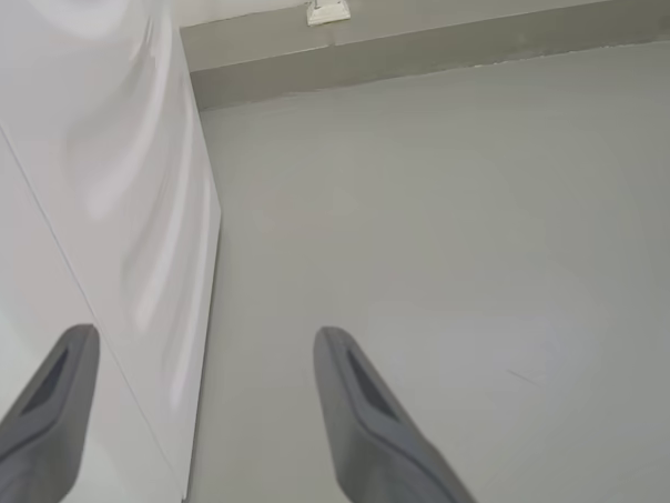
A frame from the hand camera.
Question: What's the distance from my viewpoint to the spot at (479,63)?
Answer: From the lens, the spot at (479,63) is about 978 mm away.

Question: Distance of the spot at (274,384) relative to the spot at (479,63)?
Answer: The vector from the spot at (479,63) to the spot at (274,384) has a length of 685 mm.

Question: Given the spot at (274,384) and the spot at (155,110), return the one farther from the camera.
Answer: Between the spot at (274,384) and the spot at (155,110), the object deeper in the scene is the spot at (274,384).

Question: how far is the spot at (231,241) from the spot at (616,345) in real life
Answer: The estimated distance from the spot at (231,241) to the spot at (616,345) is 401 mm.

